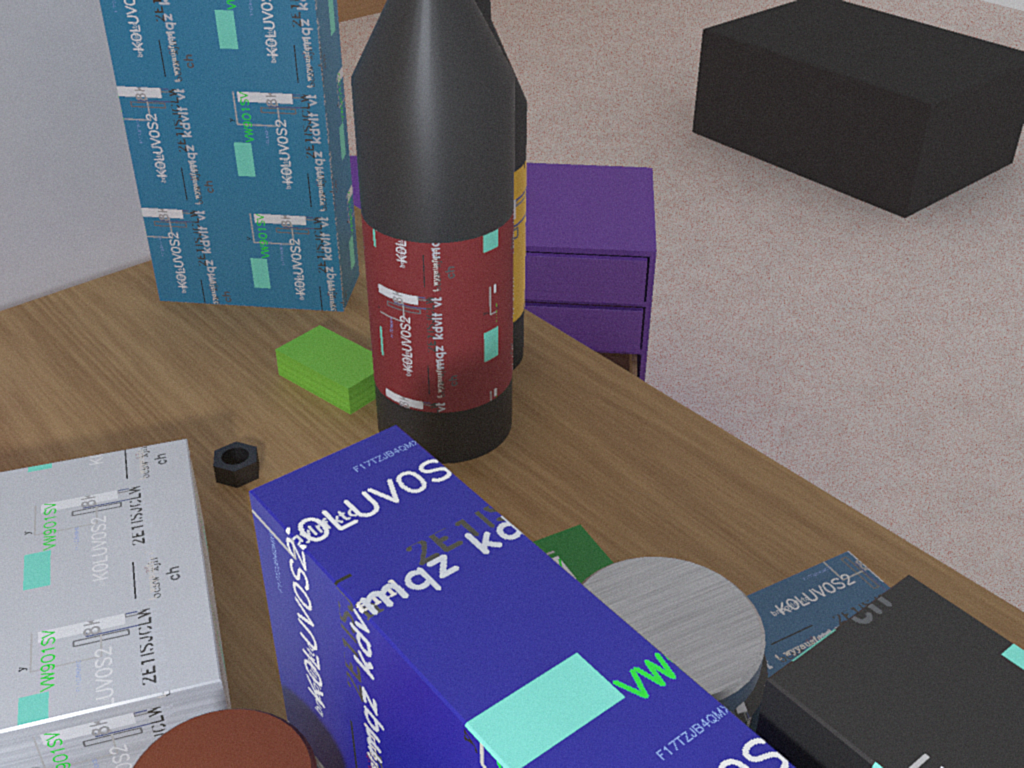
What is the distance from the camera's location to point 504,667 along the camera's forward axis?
12.83 inches

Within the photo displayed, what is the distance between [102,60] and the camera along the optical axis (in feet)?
3.006

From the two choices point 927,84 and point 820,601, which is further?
point 927,84

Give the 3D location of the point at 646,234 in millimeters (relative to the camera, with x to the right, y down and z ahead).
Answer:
(220, -244, 1850)

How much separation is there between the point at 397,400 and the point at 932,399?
1855 millimetres

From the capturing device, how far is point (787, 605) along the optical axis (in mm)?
584

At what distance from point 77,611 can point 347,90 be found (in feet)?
10.963

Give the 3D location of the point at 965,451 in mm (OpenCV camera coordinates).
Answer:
(866, 129, 2160)

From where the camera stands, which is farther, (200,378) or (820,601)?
(200,378)

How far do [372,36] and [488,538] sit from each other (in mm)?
324

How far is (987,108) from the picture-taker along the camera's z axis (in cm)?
297.6

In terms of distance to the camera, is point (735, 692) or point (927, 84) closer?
point (735, 692)

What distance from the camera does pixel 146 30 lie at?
741mm

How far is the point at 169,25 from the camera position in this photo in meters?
0.737

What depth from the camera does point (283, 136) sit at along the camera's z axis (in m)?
0.774

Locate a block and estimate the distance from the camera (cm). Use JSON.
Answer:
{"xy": [329, 368], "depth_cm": 75.4}

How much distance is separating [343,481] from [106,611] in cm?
19.4

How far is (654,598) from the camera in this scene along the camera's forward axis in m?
0.455
